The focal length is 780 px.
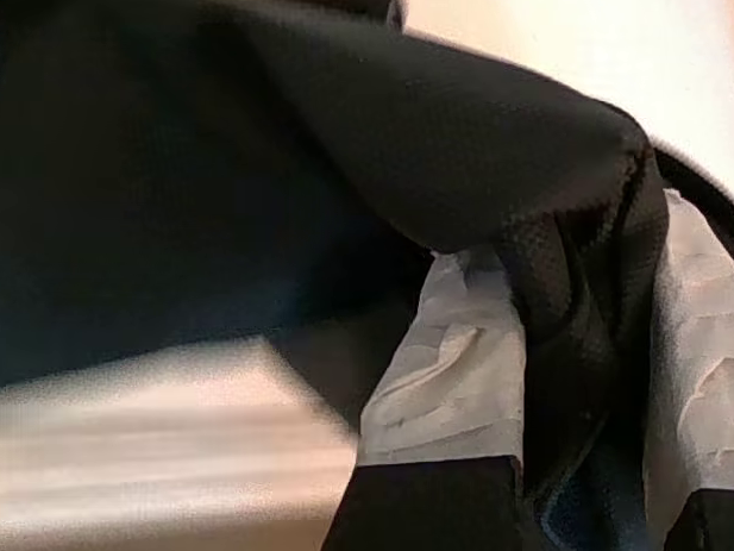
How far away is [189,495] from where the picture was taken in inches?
34.16

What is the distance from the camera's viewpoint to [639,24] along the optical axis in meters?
0.683

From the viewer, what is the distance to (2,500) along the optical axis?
2.690 ft

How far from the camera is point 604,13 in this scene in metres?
0.671

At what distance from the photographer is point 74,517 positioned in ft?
2.726

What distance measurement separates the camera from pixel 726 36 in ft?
2.371

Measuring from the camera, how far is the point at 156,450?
0.876 meters

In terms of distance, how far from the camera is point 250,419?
3.001ft

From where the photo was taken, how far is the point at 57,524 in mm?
825

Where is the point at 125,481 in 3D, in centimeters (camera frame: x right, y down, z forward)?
(-24.0, 20.9, 85.7)

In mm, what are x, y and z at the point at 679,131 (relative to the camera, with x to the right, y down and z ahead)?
(273, -125, 638)
